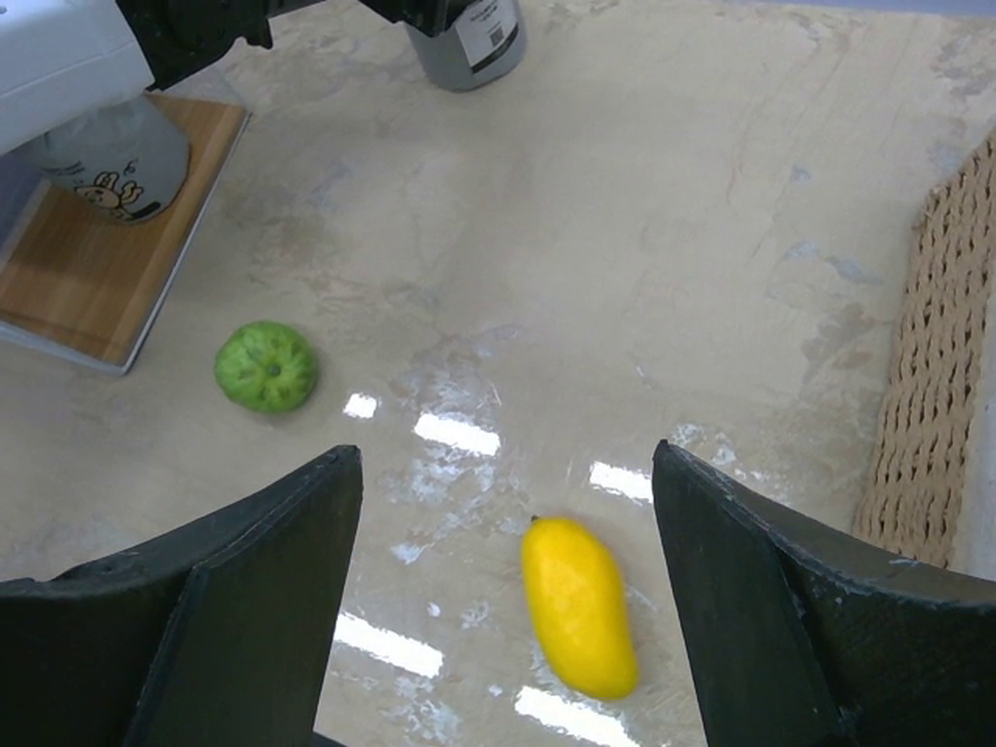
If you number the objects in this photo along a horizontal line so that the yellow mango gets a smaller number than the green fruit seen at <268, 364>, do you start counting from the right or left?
right

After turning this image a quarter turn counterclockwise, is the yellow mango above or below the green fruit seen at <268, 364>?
above

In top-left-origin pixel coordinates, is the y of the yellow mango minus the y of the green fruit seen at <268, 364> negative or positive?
positive

